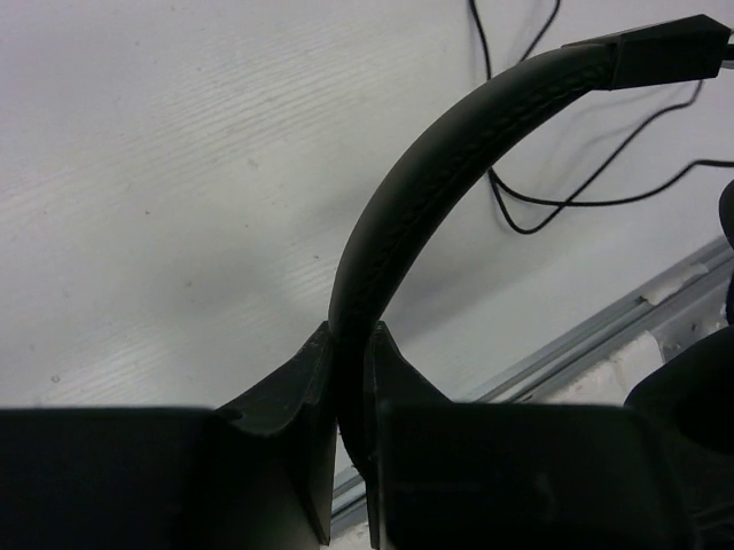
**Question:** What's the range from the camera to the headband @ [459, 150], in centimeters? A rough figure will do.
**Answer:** about 10 centimeters

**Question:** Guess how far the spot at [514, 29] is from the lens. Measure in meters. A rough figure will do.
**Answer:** about 0.30 meters

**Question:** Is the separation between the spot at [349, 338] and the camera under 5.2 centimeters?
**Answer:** no

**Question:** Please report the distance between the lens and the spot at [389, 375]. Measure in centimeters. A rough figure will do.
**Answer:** about 10 centimeters

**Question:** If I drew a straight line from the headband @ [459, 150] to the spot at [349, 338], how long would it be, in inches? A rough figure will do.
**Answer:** about 2 inches

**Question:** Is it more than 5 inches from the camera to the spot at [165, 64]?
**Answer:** yes

